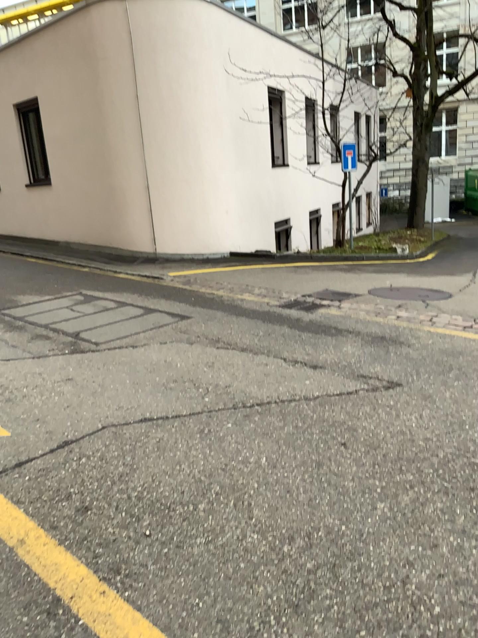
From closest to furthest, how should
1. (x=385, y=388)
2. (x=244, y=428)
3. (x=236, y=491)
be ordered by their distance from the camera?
(x=236, y=491) → (x=244, y=428) → (x=385, y=388)

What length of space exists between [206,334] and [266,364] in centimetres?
92

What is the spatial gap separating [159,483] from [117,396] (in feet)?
3.85

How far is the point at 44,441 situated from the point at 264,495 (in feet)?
4.60

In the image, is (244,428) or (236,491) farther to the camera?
(244,428)

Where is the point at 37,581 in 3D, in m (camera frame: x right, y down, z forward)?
(-0.76, 1.02, 2.03)

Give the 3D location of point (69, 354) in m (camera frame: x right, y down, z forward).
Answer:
(-1.45, 0.36, 4.57)

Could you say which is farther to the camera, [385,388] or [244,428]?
[385,388]

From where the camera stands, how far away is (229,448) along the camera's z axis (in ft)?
9.69

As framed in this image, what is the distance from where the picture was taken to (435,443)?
2.93 m

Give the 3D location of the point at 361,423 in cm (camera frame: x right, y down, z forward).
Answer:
(74, 67, 320)

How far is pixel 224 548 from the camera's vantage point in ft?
7.13

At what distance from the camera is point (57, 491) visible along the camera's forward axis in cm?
262

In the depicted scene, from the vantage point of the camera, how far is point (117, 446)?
9.92 ft

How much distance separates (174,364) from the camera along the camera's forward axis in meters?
4.24

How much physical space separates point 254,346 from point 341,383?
1018 millimetres

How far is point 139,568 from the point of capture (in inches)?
82.0

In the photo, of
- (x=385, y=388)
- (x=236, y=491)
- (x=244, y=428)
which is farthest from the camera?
(x=385, y=388)

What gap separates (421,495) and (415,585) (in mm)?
579

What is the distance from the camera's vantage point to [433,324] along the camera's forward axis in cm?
498

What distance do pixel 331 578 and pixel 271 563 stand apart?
24 centimetres

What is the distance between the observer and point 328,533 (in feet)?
7.34
